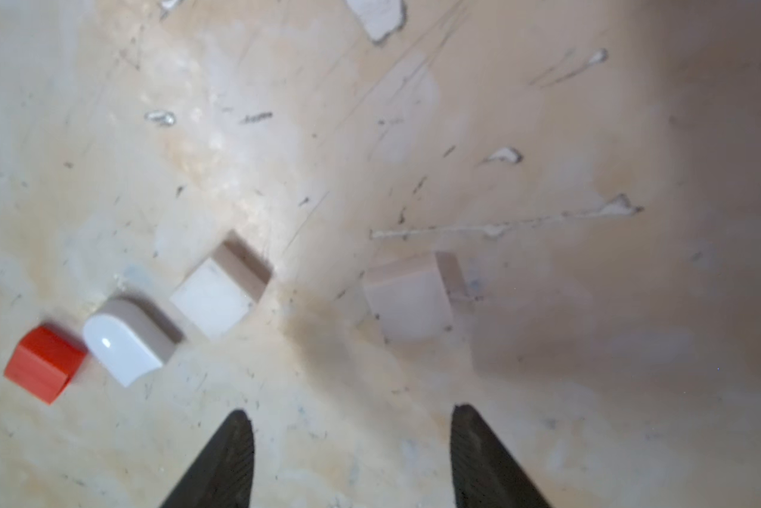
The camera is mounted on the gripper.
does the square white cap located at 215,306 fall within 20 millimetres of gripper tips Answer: no
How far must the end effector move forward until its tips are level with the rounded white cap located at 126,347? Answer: about 1.7 centimetres
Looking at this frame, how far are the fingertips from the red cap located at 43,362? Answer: about 9.0 centimetres
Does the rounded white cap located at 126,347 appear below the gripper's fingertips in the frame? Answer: no
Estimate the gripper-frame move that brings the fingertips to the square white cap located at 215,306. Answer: left by 3.4 centimetres, up by 2.2 centimetres and forward by 1.5 centimetres
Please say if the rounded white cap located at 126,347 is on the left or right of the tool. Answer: left
